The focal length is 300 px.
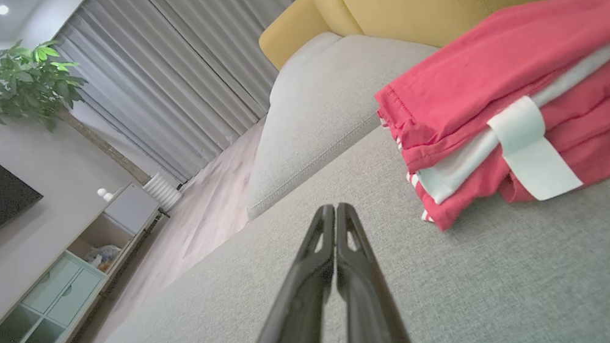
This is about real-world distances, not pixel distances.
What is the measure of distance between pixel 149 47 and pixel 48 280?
2557 mm

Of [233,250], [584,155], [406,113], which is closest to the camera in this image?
[584,155]

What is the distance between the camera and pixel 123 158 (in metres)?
3.25

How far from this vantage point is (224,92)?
3695 mm

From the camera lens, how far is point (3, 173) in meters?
2.36

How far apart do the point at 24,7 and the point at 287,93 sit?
351.5 cm

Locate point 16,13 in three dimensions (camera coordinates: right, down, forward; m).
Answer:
(-2.811, -1.542, 3.125)

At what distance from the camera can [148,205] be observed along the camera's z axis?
2941 millimetres

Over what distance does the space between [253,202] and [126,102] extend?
3711mm

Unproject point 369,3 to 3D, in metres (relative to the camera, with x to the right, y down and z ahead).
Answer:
(0.219, -0.565, 1.025)

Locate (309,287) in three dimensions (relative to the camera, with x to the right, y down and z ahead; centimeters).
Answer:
(0.1, 2.8, 7.0)

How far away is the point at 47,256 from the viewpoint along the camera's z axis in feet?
7.55

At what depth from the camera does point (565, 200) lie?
0.15m

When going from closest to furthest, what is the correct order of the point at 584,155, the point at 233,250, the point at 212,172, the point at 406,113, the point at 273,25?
1. the point at 584,155
2. the point at 406,113
3. the point at 233,250
4. the point at 273,25
5. the point at 212,172

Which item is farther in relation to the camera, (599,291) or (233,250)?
(233,250)

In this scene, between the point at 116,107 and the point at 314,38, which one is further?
the point at 116,107

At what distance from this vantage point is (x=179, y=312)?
0.39 meters

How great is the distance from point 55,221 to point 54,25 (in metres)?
2.13

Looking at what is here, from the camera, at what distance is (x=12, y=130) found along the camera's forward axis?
273.6cm

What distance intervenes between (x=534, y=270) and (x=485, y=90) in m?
0.11

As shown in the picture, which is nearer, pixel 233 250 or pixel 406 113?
pixel 406 113

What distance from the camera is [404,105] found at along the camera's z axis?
25.3cm

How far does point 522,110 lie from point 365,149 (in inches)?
8.71
